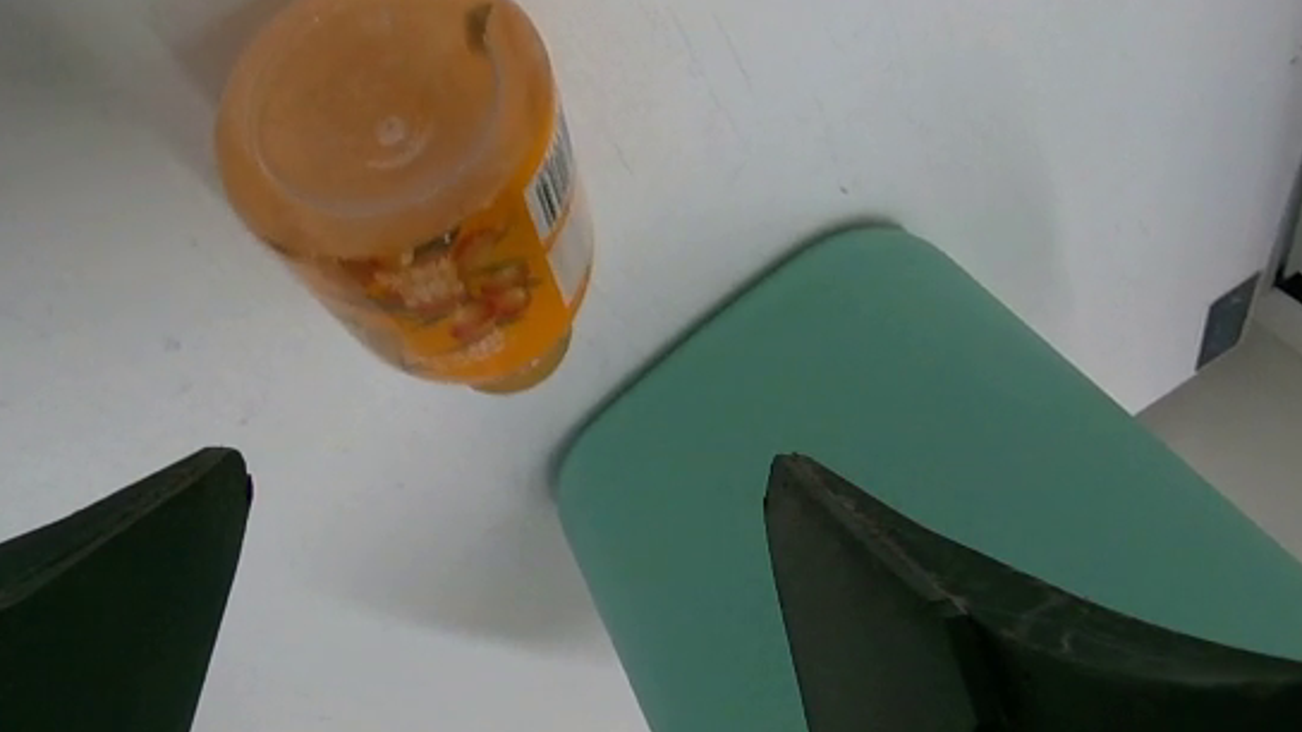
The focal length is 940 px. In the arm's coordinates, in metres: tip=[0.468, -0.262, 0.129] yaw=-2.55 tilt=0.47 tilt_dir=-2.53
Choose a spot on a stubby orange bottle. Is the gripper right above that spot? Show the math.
Stubby orange bottle: pixel (396, 154)
Going straight down, the gripper lands at: (408, 307)
Offset right in the picture ≈ 0.006 m
Offset up in the picture ≈ 0.021 m
Picture right, in the arm's axes = (cos(yaw), sin(yaw)) = (cos(-2.55), sin(-2.55)) = (-0.830, -0.558)
Picture up, in the arm's axes = (-sin(yaw), cos(yaw)) = (0.558, -0.830)
Move = offset right * picture right + offset up * picture up = 0.006 * (-0.830, -0.558) + 0.021 * (0.558, -0.830) = (0.007, -0.021) m
New position = tip + move = (0.468, -0.262) + (0.007, -0.021) = (0.475, -0.283) m
Distance to move = sqrt(0.007^2 + (-0.021)^2) = 0.022 m
Lined up (within 0.02 m)? 0.022 >= 0.02, so no
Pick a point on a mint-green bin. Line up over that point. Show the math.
Mint-green bin: pixel (869, 357)
Going straight down, the gripper lands at: (408, 307)
Offset right in the picture ≈ 0.151 m
Offset up in the picture ≈ -0.107 m
Picture right, in the arm's axes = (cos(yaw), sin(yaw)) = (cos(-2.55), sin(-2.55)) = (-0.830, -0.558)
Picture up, in the arm's axes = (-sin(yaw), cos(yaw)) = (0.558, -0.830)
Move = offset right * picture right + offset up * picture up = 0.151 * (-0.830, -0.558) + (-0.107) * (0.558, -0.830) = (-0.185, 0.005) m
New position = tip + move = (0.468, -0.262) + (-0.185, 0.005) = (0.283, -0.257) m
Distance to move = sqrt((-0.185)^2 + 0.005^2) = 0.185 m
Lined up to begin with (within 0.02 m)? 0.185 >= 0.02, so no
